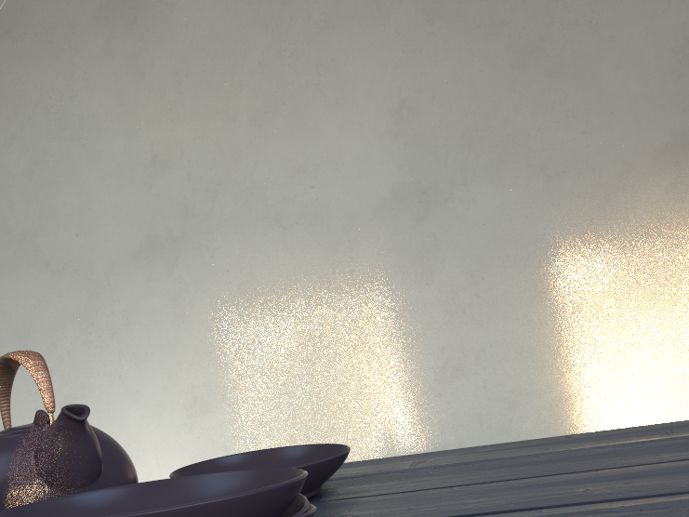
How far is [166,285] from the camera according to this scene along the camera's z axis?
13.9 feet

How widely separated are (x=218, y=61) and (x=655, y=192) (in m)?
2.22

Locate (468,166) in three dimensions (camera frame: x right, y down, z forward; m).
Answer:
(0.60, -0.44, 4.19)

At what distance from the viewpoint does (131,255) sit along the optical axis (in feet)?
14.0

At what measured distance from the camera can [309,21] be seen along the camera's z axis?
170 inches

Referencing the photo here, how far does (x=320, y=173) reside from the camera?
13.9 feet

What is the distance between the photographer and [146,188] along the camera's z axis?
4.30m

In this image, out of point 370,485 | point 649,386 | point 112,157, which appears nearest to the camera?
point 370,485

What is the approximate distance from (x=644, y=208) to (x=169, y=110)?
93.7 inches

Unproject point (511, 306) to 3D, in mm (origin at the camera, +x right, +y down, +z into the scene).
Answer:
(802, 241, 4115)

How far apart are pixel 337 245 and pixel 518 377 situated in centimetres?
109

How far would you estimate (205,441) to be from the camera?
164 inches

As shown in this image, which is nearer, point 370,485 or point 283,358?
point 370,485

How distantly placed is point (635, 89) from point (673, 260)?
82 centimetres

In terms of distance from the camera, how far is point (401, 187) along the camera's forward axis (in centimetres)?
421

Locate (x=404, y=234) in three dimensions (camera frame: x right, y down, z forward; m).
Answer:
(0.30, -0.11, 4.18)

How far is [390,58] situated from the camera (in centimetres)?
427

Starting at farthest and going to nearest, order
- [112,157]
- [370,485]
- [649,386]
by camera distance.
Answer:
[112,157] → [649,386] → [370,485]

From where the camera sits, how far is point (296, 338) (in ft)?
13.7

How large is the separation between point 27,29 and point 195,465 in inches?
158

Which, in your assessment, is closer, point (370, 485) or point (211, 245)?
point (370, 485)

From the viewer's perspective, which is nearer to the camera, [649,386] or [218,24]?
[649,386]

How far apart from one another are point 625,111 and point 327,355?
5.94ft
